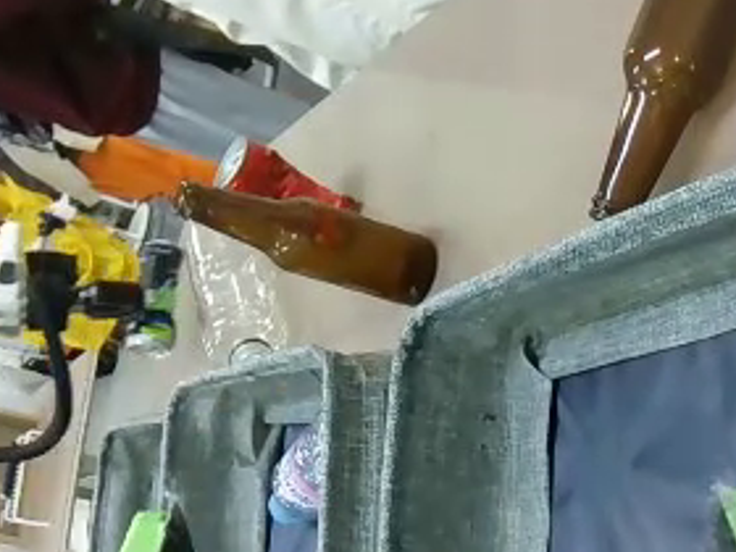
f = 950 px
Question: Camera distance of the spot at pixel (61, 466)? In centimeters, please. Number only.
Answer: 237.0

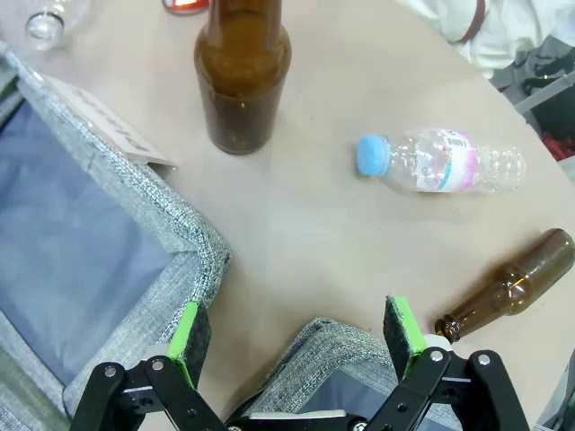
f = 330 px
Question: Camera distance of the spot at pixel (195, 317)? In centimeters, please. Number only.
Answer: 12.1

